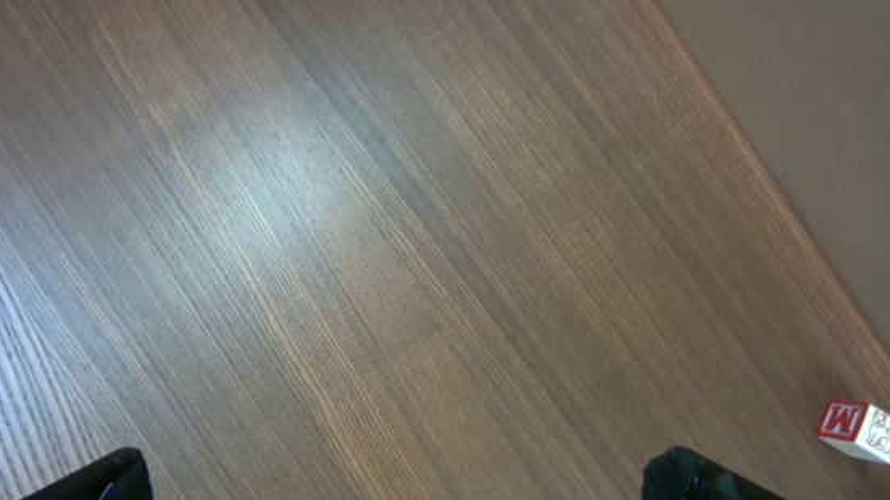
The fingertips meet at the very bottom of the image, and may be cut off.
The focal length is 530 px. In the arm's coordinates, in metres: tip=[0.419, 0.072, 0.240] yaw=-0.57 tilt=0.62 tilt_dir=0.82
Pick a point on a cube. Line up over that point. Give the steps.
Cube: at (860, 428)
Where the gripper would land: (356, 401)
Offset right in the picture ≈ 0.337 m
Offset up in the picture ≈ -0.017 m
Picture right, in the arm's axes = (cos(yaw), sin(yaw)) = (cos(-0.57), sin(-0.57)) = (0.842, -0.540)
Picture up, in the arm's axes = (-sin(yaw), cos(yaw)) = (0.540, 0.842)
Move = offset right * picture right + offset up * picture up = 0.337 * (0.842, -0.540) + (-0.017) * (0.540, 0.842) = (0.275, -0.196) m
Target = tip + move = (0.419, 0.072) + (0.275, -0.196) = (0.694, -0.124) m
Distance to move = sqrt(0.275^2 + (-0.196)^2) = 0.338 m
Lined up before moving (within 0.02 m)? 0.338 >= 0.02, so no
